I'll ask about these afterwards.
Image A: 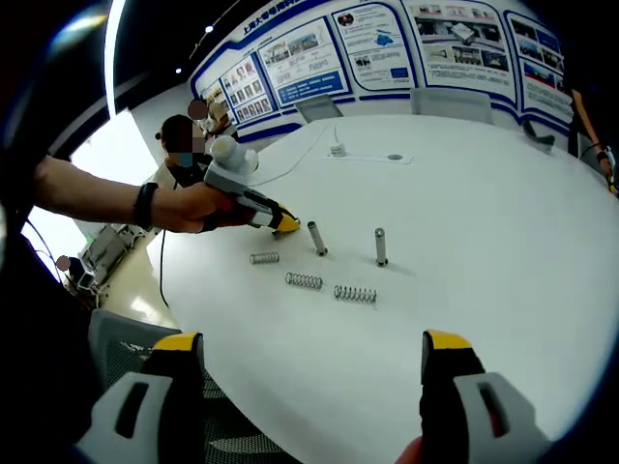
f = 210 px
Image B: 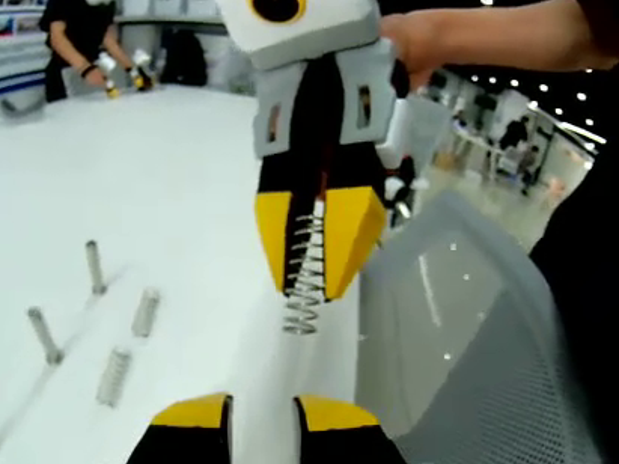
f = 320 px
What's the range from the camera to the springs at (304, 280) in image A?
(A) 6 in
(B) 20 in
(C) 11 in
C
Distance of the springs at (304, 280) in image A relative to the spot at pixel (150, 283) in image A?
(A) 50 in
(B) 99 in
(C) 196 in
B
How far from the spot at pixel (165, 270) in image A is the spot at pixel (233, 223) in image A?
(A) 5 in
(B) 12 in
B
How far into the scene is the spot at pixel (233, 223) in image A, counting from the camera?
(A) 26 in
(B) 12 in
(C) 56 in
B
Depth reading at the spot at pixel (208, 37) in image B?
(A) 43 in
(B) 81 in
B
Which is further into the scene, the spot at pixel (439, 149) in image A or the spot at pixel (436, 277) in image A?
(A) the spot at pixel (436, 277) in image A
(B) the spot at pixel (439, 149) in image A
B
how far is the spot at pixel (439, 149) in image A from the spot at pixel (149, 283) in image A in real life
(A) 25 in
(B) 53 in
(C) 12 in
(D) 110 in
D
